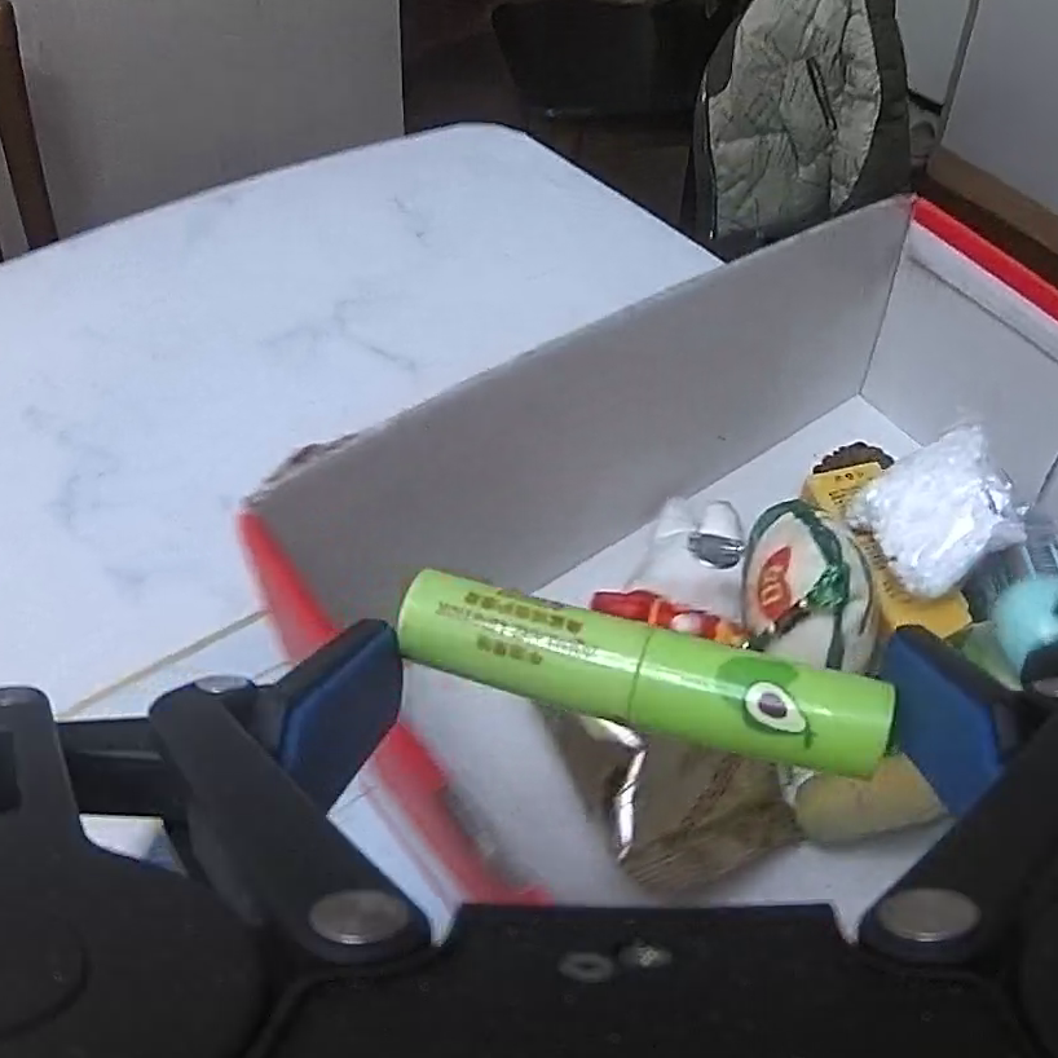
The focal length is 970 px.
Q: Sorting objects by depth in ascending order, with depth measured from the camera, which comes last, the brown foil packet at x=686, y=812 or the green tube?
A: the brown foil packet
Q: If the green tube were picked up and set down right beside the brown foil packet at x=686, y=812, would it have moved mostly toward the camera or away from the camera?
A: away from the camera
